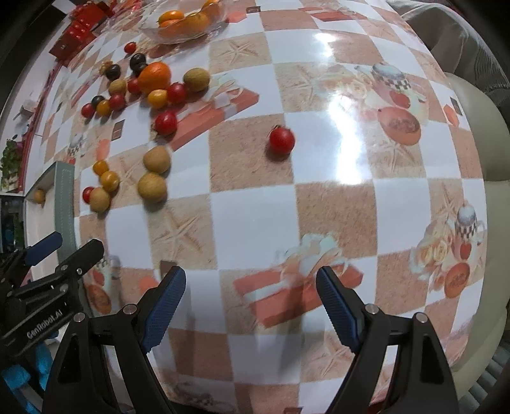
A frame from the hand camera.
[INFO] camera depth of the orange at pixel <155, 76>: 14 centimetres
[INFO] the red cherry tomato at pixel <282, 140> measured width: 2 centimetres
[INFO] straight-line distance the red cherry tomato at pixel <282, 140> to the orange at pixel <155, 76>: 15 centimetres
